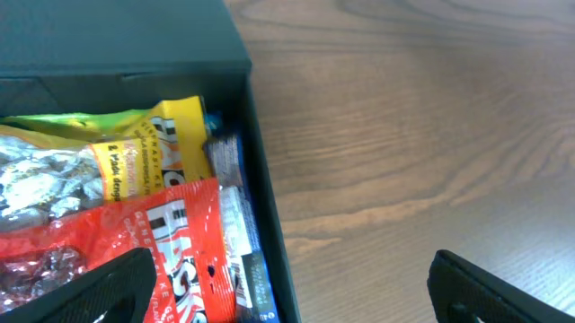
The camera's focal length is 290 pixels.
(1) Wrist camera view: which way, up or down, to aim the gripper at the dark lid?
1) down
2) up
Solution: 2)
(2) Wrist camera view: which way, up or down, to aim the gripper at the dark blue mint box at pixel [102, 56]?
1) down
2) up
Solution: 2)
(3) Where is the dark blue mint box left-right relative to the gripper fingers, and how far?
1) right 11 cm
2) left 11 cm
Solution: 2)
